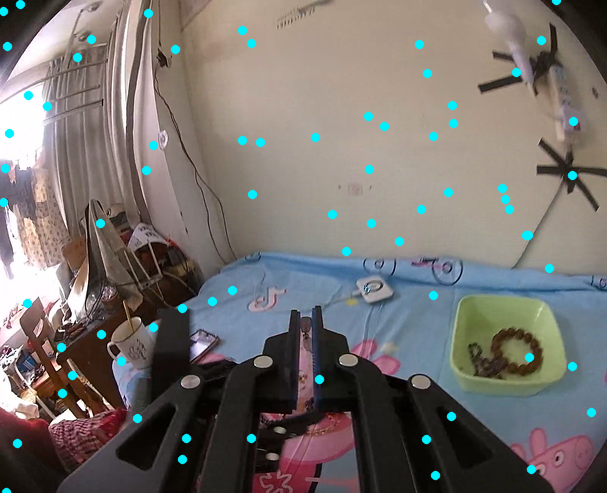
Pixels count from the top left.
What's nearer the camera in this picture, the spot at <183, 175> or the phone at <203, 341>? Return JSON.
{"value": "phone at <203, 341>"}

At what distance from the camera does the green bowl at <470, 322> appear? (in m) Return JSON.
{"value_m": 0.30}

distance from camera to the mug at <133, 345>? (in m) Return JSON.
{"value_m": 0.37}

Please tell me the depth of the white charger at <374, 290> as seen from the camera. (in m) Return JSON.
{"value_m": 0.47}

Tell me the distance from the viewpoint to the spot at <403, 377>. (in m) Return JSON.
{"value_m": 0.27}

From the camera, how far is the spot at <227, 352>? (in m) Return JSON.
{"value_m": 0.41}

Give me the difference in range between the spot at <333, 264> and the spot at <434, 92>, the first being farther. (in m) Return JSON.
{"value_m": 0.28}

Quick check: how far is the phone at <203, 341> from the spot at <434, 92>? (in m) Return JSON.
{"value_m": 0.69}

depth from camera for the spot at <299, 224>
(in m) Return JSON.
{"value_m": 0.65}

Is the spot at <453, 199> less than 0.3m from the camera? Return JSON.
{"value": false}

